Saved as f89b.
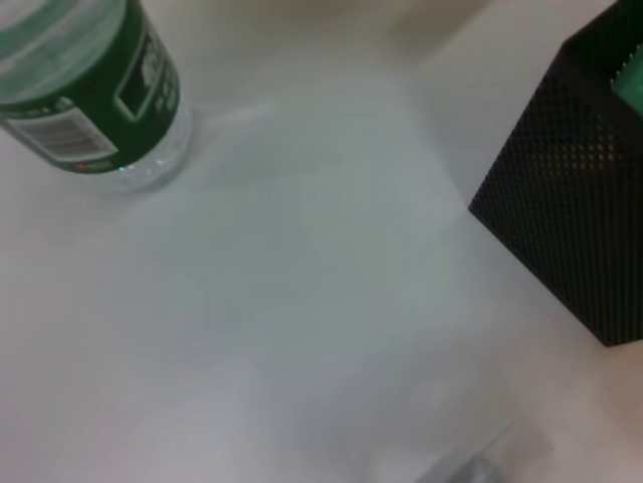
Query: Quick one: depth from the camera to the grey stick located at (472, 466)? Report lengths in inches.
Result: 8.2 inches
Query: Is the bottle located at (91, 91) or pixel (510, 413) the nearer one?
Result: the bottle located at (91, 91)
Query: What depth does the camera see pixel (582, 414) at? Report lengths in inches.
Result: 8.3 inches
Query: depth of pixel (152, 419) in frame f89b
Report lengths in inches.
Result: 8.5 inches
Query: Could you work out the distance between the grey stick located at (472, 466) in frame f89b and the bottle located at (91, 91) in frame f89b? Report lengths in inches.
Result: 6.6 inches
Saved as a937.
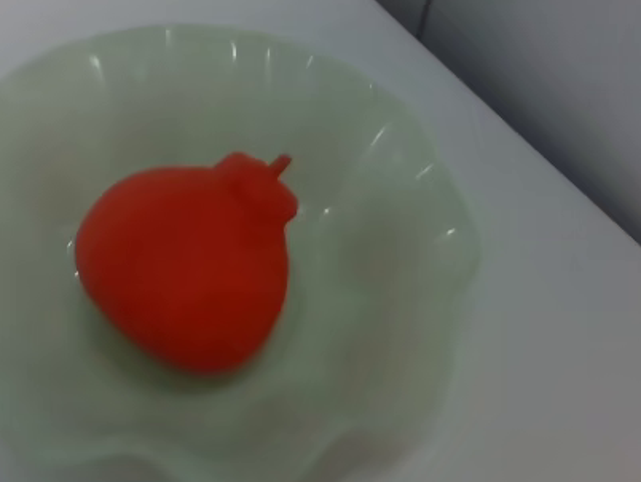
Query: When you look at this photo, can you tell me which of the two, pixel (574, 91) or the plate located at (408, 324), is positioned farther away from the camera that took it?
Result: pixel (574, 91)
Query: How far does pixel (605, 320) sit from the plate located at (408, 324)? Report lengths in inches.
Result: 3.6 inches
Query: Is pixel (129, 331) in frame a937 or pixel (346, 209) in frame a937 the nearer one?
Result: pixel (129, 331) in frame a937
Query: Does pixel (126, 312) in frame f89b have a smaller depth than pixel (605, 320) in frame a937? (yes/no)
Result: yes
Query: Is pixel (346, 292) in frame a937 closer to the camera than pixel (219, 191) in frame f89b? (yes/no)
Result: no
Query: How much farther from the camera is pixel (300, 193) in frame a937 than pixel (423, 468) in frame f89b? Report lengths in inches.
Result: 9.4 inches
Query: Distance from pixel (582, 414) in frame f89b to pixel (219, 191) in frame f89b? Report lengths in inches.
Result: 6.1 inches
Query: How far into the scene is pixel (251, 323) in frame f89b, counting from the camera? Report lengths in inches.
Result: 8.8 inches
